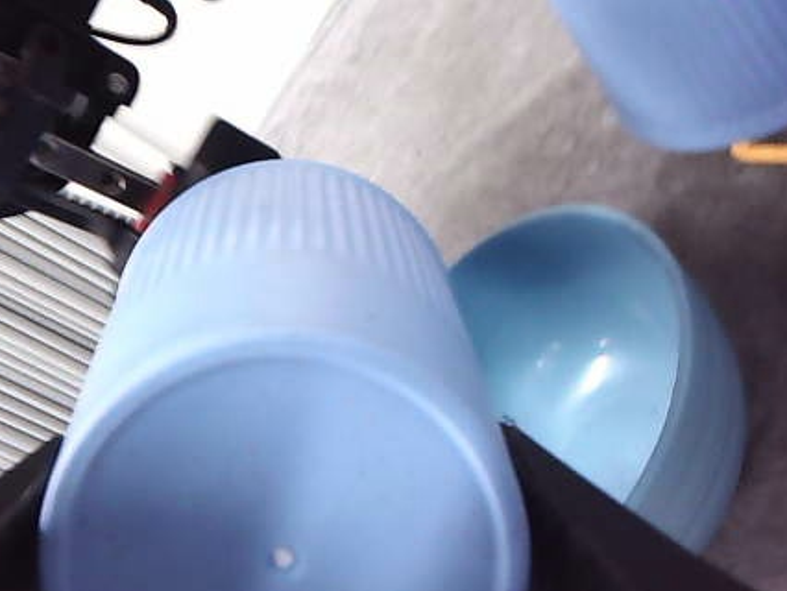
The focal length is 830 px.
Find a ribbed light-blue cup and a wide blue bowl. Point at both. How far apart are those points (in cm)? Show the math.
Ribbed light-blue cup: pixel (285, 514), depth: about 9.3 cm
Wide blue bowl: pixel (605, 351), depth: about 25.5 cm
Gap across the image: about 9.8 cm
Depth gap = 25.5 - 9.3 = 16.2 cm
Straight-line distance = sqrt(gap across the image^2 + depth gap^2) = sqrt(9.8^2 + 16.2^2) = 18.9 cm
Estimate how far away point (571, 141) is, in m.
0.353
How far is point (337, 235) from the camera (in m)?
0.115
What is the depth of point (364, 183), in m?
0.137
